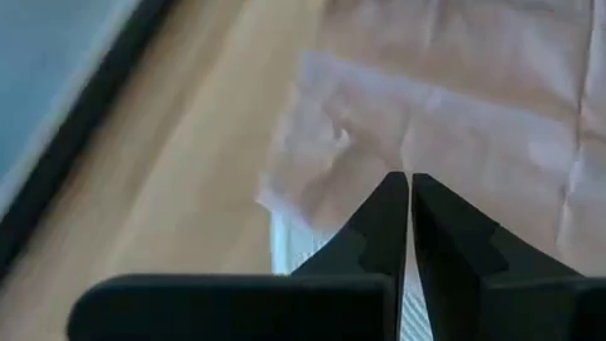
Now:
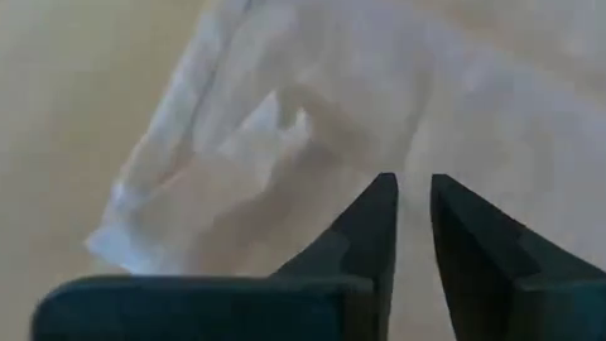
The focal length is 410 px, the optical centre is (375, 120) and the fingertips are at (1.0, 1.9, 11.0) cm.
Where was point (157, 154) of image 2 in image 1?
[278, 157]
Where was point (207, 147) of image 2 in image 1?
[300, 151]
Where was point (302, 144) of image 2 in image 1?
[346, 146]
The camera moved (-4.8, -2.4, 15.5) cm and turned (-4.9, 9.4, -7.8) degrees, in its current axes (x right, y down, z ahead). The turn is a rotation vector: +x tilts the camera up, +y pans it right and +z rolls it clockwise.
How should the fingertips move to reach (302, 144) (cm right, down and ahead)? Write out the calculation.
In image 1: (346, 146)
Lens distortion: small
With the camera's turn undone = (346, 146) rotated by (4.9, -9.4, 7.8) degrees = (276, 102)
Shift in y = 102 - 144 = -42 px
Pixels from centre = 102 - 120 = -18 px
Depth = (focal length * move down - pixels from centre * move ahead) / shift = (410 * (-2.4) - (-18) * 15.5) / (-42) = (-984 - (-279)) / (-42) = -705 / (-42) = 16.8 cm
Right of the camera = (x - centre x) * depth / focal length = (302 - 375) * 16.8 / 410 = -3.0 cm
Down from the camera = (y - centre y) * depth / focal length = (144 - 120) * 16.8 / 410 = 1.0 cm
Offset = (right, down, depth) - fingertips = (-3.0, 1.0, 16.8) - (1.0, 1.9, 11.0) = (-4.0, -0.9, 5.8) cm
Is that point where the fingertips would close? no
